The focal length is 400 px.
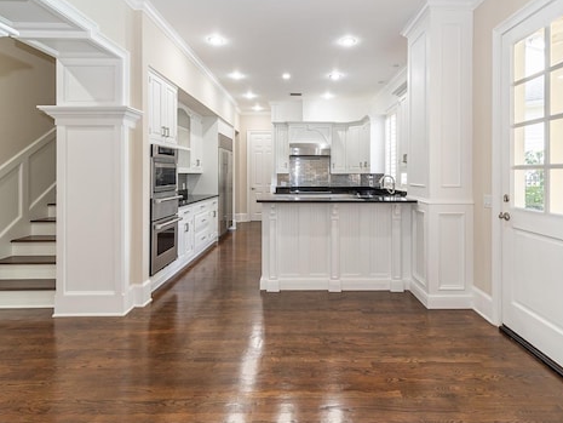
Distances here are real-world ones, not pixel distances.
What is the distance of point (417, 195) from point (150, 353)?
9.25ft

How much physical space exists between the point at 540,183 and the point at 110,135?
3.41 m

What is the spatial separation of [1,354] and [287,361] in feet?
6.35

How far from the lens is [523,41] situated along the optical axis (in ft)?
9.06

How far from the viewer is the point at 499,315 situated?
310cm

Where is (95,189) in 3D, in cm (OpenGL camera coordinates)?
(-162, 19, -366)

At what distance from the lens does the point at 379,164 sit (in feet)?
24.9

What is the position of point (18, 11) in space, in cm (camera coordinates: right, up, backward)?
(-166, 127, -268)

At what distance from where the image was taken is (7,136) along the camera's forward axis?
15.6 feet

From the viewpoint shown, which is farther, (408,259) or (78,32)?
(408,259)

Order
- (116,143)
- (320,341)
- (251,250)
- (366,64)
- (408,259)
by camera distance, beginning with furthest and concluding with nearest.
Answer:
(251,250)
(366,64)
(408,259)
(116,143)
(320,341)

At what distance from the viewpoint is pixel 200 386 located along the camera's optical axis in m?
2.33

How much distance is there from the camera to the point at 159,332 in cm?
322

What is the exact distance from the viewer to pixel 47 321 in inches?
139

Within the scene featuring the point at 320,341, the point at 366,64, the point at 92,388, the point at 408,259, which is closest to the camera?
the point at 92,388

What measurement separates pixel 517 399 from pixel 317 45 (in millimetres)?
4147

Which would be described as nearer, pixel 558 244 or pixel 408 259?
pixel 558 244

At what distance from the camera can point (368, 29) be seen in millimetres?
4255

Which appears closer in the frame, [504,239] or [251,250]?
[504,239]

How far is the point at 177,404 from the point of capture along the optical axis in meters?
2.14

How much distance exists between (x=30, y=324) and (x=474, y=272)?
12.6ft

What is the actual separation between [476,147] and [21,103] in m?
5.02

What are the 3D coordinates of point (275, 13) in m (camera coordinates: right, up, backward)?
(-0.05, 1.92, -3.93)
